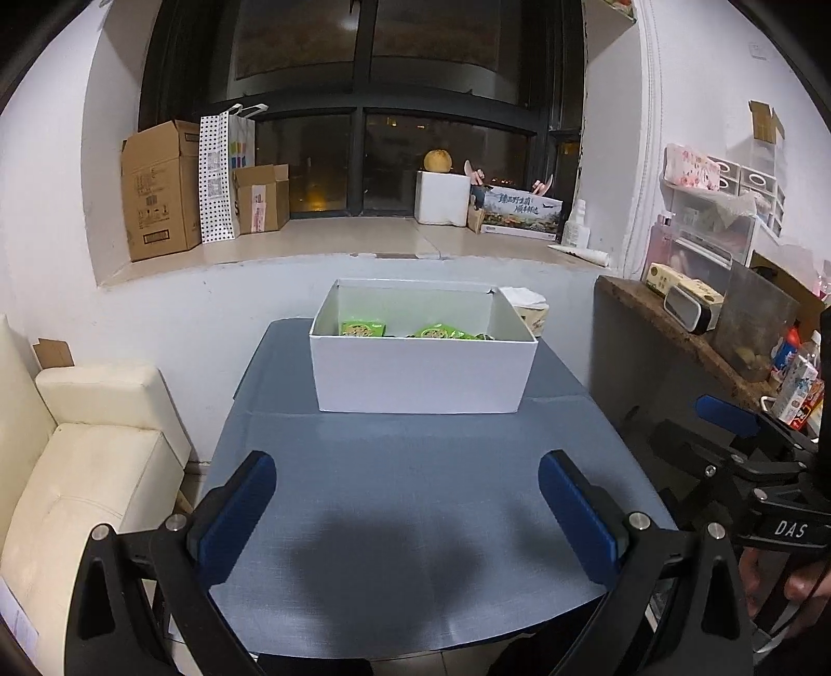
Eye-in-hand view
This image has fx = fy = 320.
1. Would a 7 in gap between the fingers be wide enough for the white box near (388, 374)?
No
2. camera frame: the location of the white box near (388, 374) relative to the green snack packet near (373, 327), as left/right, up/down, forward/back distances? Use inches.
right by 1.4, down by 2.9, back by 6.1
